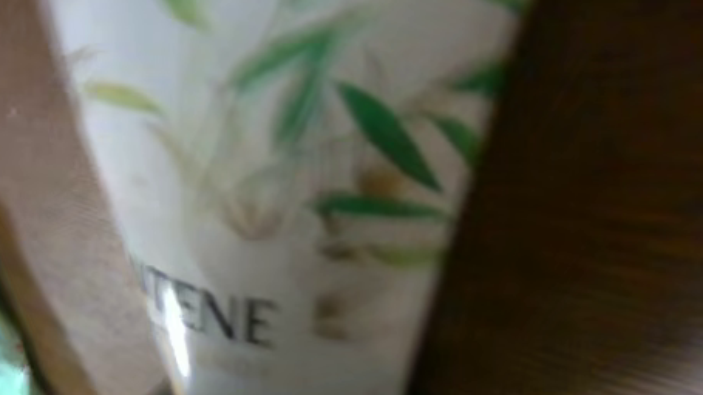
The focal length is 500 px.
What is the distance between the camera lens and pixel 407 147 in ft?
0.203

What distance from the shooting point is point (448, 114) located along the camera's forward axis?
6.3 centimetres

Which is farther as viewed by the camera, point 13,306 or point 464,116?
point 13,306

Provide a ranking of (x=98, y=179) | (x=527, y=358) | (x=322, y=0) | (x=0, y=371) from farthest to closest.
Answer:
(x=0, y=371) > (x=98, y=179) > (x=527, y=358) > (x=322, y=0)

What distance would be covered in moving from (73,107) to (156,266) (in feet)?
0.217

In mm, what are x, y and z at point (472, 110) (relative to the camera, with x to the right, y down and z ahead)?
(15, -11, 64)

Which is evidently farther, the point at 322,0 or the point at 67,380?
the point at 67,380

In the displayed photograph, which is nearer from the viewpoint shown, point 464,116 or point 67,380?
point 464,116

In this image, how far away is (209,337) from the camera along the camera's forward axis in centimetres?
6.8

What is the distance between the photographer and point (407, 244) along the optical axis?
7.0cm

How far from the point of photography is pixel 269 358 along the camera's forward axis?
0.225ft

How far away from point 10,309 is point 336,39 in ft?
0.710

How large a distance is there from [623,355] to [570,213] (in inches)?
0.82

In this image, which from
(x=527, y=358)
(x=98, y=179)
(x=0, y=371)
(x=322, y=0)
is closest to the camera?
(x=322, y=0)

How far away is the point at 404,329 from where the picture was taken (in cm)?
8.1

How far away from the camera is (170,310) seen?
0.228 feet

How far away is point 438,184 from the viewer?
6.8 centimetres

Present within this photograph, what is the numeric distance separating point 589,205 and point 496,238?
0.041 feet

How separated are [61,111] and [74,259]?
0.052m

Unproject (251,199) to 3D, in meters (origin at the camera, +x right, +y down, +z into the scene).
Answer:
(-0.012, 0.000, 0.061)

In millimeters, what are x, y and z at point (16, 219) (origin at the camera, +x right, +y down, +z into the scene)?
(-114, 7, 158)

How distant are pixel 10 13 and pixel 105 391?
137mm

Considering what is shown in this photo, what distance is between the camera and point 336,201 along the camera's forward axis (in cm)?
6.2
